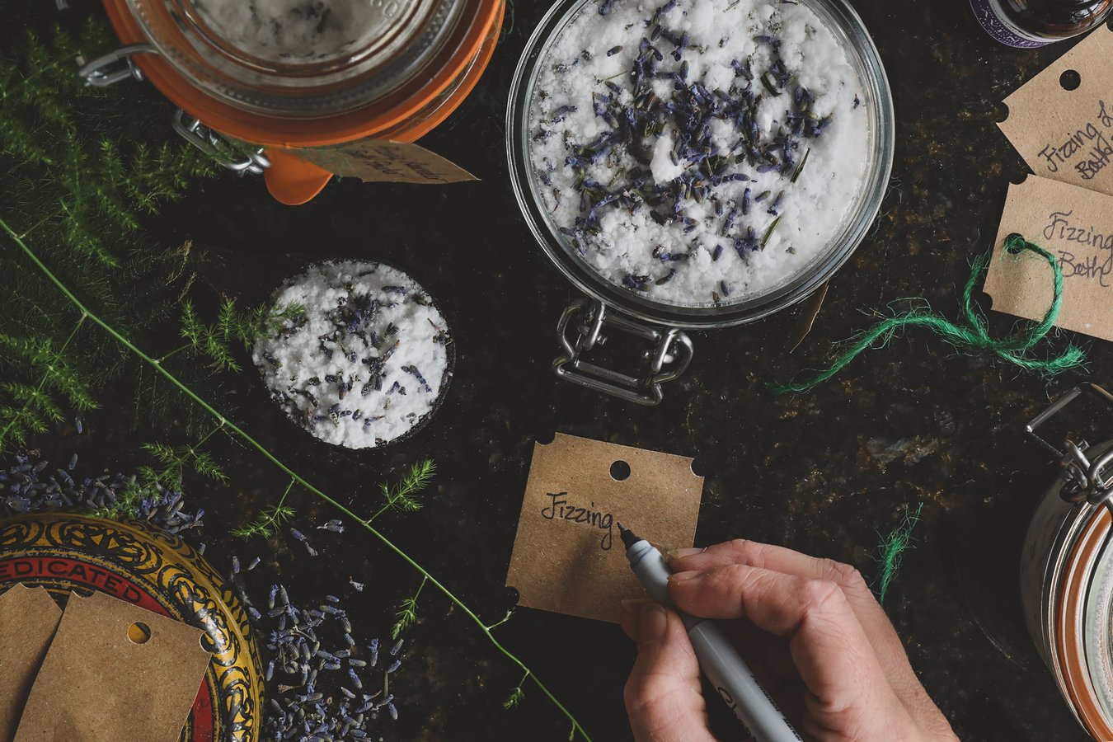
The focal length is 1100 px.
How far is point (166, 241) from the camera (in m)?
0.306
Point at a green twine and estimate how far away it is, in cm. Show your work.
Position in the image: (970, 331)
Edges: (770, 384), (1062, 306)
Size in pixels = √((1062 − 770)² + (384 − 306)²) = 302 px
Actual size ≈ 8.5 cm
Depth = focal length × actual size ÷ size in pixels = 1100 × 8.5 ÷ 302 = 31.0 cm
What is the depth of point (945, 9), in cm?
30.5
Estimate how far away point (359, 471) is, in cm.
31.4
